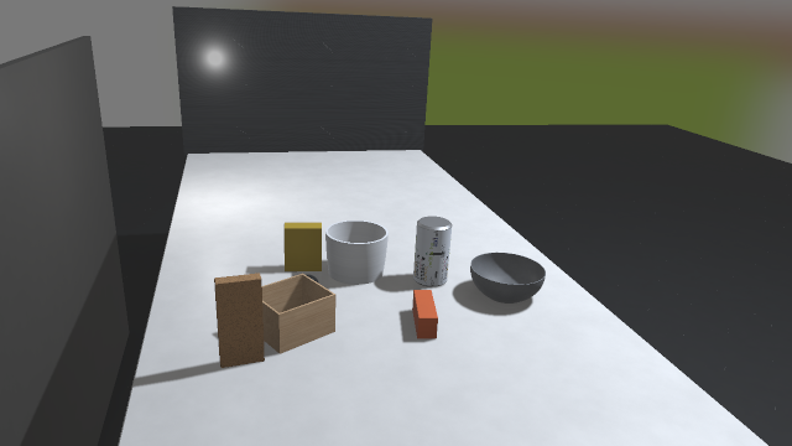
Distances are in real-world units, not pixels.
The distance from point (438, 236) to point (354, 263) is 164 millimetres.
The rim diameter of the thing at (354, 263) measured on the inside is 112 millimetres.
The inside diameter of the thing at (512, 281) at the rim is 135 millimetres.
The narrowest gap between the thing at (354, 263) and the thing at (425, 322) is 117 millimetres.
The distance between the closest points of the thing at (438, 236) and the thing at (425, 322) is 83 millimetres.
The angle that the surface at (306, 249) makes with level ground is 90°.
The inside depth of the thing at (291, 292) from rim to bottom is 65 millimetres.
